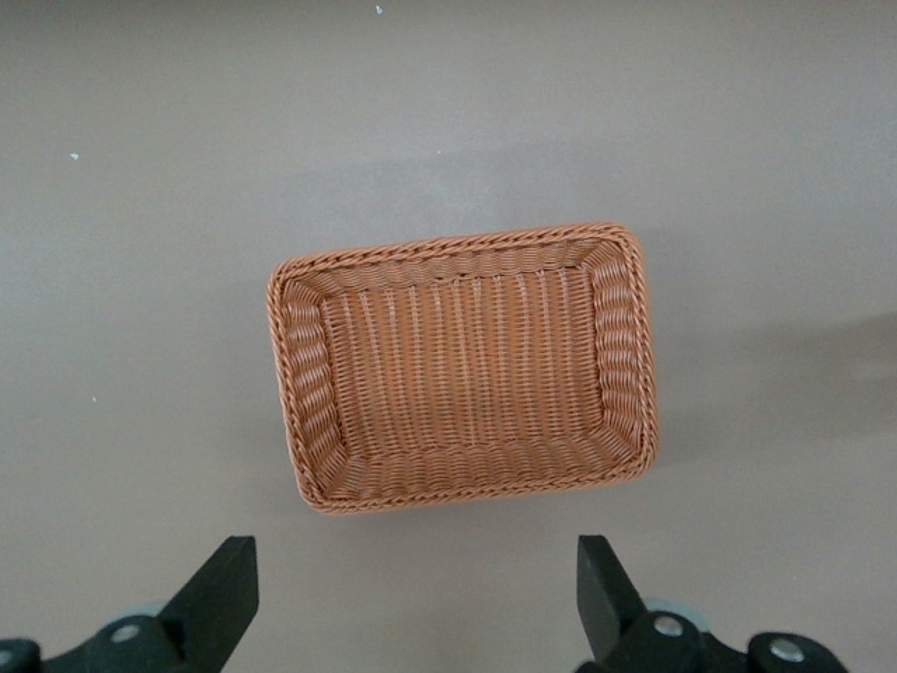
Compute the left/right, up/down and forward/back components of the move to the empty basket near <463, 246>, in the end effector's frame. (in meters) 0.019 meters to the right; 0.119 meters up; 0.325 meters forward
